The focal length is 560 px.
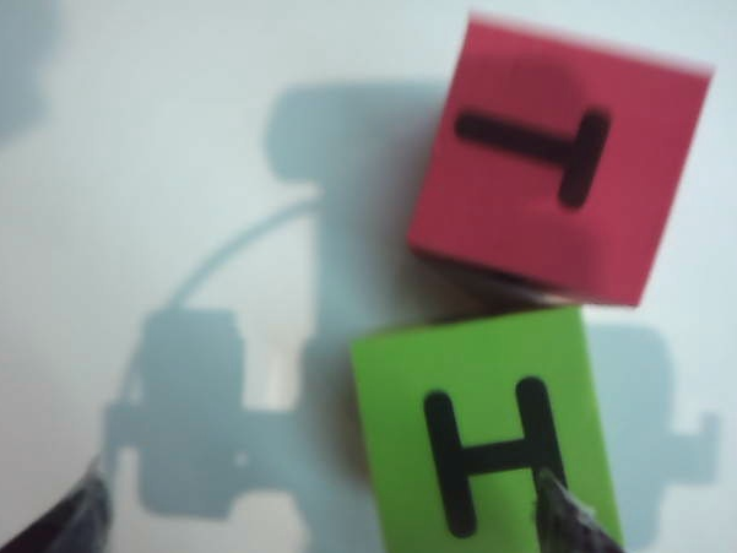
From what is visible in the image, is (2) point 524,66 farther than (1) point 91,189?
No

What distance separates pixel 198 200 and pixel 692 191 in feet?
0.487

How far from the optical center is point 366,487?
0.565 feet

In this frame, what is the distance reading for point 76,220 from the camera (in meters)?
0.185

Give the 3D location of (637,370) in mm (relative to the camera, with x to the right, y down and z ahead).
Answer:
(78, 27, 162)

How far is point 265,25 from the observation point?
0.175 metres

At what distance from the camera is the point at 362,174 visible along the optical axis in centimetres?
17.2

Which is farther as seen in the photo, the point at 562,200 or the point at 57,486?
the point at 57,486

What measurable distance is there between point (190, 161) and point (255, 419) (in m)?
0.085

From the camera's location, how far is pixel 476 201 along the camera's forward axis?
0.390 feet

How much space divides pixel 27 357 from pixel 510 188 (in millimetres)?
166

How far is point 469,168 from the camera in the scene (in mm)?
119

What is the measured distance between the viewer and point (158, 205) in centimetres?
18.1

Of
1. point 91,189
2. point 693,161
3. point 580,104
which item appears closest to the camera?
point 580,104

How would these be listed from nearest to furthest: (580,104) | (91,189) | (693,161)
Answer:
(580,104), (693,161), (91,189)

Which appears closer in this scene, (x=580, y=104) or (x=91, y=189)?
(x=580, y=104)

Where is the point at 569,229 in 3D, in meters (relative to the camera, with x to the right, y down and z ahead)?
(0.042, -0.010, 0.117)

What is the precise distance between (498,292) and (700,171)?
0.220 ft

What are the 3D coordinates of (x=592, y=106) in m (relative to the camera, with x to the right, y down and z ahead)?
(0.046, -0.035, 0.115)

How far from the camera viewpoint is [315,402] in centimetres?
17.4

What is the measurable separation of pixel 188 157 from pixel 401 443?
11.4 centimetres

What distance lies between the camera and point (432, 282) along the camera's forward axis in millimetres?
169

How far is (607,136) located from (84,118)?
0.160 meters
